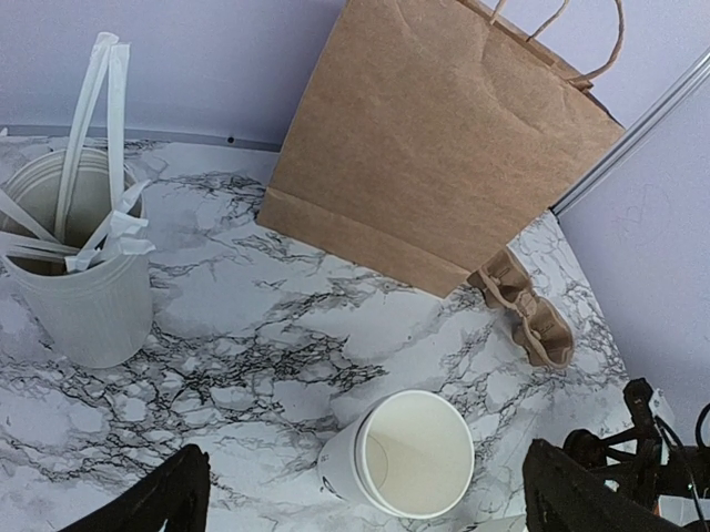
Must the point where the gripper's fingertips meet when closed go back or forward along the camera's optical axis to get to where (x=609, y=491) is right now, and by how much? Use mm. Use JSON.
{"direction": "back", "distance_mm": 34}

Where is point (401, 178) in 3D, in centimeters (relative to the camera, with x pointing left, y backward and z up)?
(-3.6, -33.9, 8.7)

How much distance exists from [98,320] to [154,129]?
354 mm

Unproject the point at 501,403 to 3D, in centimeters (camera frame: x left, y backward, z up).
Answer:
(-17.9, -43.6, -16.7)

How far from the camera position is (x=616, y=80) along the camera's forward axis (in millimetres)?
525

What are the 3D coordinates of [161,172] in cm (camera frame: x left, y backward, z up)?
(24.3, -40.0, 12.3)

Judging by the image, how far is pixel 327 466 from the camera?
0.880ft

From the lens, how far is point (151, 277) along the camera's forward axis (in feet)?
1.090

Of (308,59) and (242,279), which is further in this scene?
(308,59)

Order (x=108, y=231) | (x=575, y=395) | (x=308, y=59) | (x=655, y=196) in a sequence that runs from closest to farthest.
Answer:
1. (x=108, y=231)
2. (x=308, y=59)
3. (x=575, y=395)
4. (x=655, y=196)

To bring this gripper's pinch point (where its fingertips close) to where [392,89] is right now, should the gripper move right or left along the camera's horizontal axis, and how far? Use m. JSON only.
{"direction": "right", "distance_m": 0.023}

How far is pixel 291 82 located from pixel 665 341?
0.831 meters

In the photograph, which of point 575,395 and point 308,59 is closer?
point 308,59

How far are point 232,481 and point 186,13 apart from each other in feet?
1.587

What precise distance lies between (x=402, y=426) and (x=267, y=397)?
12.6 cm

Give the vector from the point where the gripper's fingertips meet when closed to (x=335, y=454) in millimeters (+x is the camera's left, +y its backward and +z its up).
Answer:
(20, -157, -78)

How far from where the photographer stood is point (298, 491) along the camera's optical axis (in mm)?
288

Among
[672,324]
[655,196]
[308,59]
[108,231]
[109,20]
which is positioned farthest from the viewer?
[655,196]

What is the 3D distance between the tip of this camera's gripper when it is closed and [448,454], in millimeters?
189

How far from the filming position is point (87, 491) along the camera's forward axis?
0.685ft

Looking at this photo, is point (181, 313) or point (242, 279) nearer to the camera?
point (181, 313)

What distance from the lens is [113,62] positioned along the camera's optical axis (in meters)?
0.163

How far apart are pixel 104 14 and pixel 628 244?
995 millimetres

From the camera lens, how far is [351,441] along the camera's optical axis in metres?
0.225

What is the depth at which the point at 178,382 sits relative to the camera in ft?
0.965

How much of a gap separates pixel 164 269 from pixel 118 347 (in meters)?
0.110

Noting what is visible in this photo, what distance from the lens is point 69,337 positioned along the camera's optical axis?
21.0 centimetres
